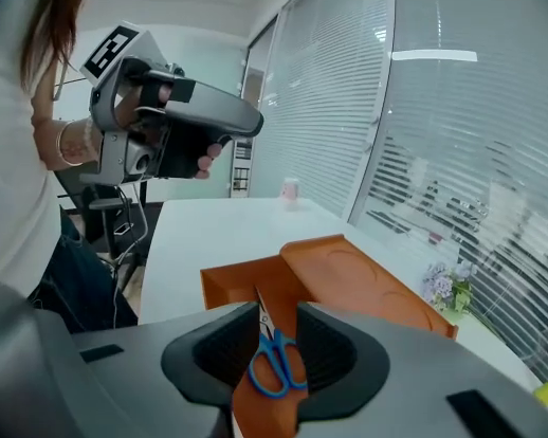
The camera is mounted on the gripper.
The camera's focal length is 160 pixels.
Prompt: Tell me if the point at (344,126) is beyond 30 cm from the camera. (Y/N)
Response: Y

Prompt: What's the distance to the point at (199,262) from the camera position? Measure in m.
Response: 0.271 m

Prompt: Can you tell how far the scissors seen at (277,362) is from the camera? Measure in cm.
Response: 14.3 cm

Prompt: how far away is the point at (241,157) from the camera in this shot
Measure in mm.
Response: 2075 mm

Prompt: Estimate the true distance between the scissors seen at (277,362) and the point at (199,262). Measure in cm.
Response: 20.5 cm

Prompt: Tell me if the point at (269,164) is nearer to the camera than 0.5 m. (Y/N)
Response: N

